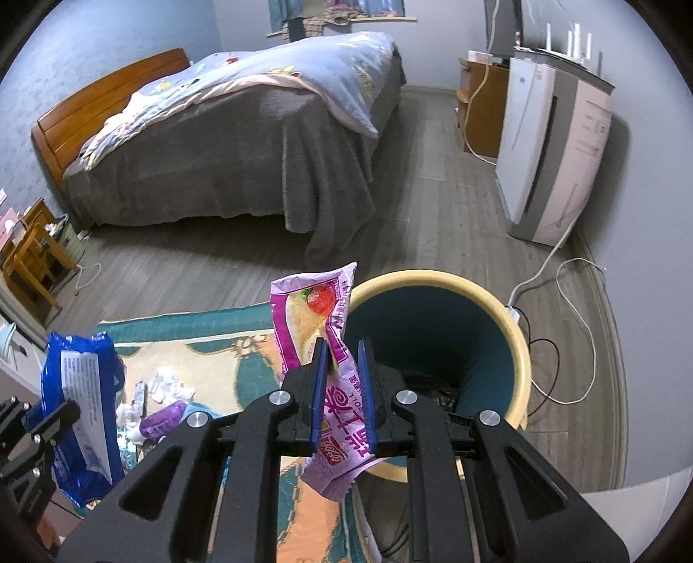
Identify the one closer to the camera: the purple wrapper at (x=163, y=418) or the bed at (x=243, y=139). the purple wrapper
Let me know the depth of the patterned rug at (x=208, y=347). 336 millimeters
Which one's further back, the white appliance at (x=555, y=152) or the pink strawberry snack wrapper at (x=316, y=312)? the white appliance
Depth to the yellow-rimmed teal bin at (x=490, y=312), please. 302 millimeters
Please give distance of the patterned rug at (x=208, y=347) from the pink strawberry snack wrapper at (x=316, y=312). 275 millimeters
